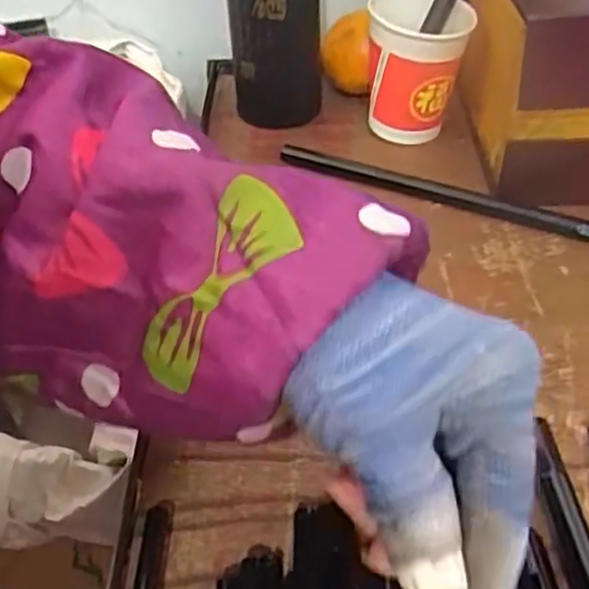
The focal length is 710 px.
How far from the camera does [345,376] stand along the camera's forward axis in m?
0.197

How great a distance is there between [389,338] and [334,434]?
0.031 meters

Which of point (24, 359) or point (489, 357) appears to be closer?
point (489, 357)

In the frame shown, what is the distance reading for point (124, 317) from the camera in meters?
0.243

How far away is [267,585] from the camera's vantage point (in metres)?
0.280

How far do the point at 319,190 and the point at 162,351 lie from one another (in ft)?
0.231

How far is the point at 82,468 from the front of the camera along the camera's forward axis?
0.403m

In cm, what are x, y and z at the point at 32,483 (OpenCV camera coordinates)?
(-14.6, 10.5, 40.4)

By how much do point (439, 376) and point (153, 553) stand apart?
15.6 centimetres

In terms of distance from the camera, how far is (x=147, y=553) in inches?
11.44

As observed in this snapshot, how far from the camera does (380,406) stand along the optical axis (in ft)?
0.629

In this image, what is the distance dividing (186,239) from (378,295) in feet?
0.201

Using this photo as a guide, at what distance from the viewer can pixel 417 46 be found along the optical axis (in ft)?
1.504

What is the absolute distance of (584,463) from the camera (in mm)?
315

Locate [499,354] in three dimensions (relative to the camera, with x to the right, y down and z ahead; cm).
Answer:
(5.9, 1.7, 20.4)

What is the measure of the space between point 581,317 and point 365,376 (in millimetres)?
231

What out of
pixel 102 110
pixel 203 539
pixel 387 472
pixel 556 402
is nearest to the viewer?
pixel 387 472

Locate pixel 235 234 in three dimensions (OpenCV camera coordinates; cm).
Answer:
(-1.8, -1.8, 21.6)

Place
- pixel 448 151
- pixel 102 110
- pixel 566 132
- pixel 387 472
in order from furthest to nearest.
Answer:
pixel 448 151 > pixel 566 132 > pixel 102 110 > pixel 387 472

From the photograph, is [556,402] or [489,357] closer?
[489,357]

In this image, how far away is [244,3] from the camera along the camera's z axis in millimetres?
486

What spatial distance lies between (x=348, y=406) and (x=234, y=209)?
0.069 m

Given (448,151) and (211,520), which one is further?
(448,151)
